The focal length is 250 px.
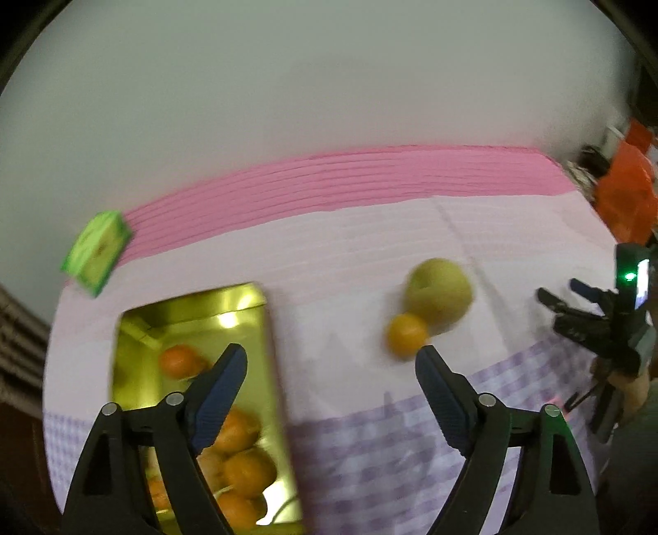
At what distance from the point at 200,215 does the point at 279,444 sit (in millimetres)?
324

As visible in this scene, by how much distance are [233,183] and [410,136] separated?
0.332 meters

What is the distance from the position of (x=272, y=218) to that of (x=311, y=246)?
0.245 ft

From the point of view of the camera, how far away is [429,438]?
6.85 inches

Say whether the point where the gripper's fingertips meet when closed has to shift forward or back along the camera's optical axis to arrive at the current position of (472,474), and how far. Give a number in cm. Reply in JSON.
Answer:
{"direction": "back", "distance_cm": 8.9}

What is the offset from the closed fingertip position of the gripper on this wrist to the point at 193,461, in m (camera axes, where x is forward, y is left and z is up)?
(-0.085, 0.035, -0.012)

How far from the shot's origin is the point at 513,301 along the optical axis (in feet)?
0.781

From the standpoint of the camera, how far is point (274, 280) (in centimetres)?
26.9

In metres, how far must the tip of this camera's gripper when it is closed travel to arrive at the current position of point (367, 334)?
0.109

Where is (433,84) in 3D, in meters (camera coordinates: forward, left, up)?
(0.314, -0.176, 0.333)

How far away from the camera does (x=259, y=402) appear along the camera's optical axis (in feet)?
0.653

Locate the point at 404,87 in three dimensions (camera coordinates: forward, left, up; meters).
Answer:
(0.321, -0.124, 0.320)

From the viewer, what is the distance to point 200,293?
0.218 m

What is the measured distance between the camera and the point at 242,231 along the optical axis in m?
0.315

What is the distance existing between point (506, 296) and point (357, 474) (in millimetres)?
243

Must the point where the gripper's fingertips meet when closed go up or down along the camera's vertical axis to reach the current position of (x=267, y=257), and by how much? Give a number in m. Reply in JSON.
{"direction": "up", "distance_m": 0.061}

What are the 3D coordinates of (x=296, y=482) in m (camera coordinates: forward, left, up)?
(0.159, 0.028, -0.168)

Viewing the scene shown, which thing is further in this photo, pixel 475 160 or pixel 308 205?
pixel 475 160

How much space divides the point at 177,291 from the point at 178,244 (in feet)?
0.272

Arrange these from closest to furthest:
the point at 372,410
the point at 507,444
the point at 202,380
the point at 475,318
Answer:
the point at 507,444, the point at 202,380, the point at 372,410, the point at 475,318

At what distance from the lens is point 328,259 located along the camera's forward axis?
282mm

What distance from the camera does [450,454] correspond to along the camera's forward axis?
0.163 m

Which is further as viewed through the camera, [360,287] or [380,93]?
[380,93]

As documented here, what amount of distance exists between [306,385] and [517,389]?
21.0 centimetres

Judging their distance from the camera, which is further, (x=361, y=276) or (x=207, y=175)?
(x=207, y=175)

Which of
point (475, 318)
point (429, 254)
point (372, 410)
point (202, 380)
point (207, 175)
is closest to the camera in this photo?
point (202, 380)

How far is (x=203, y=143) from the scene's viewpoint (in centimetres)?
33.7
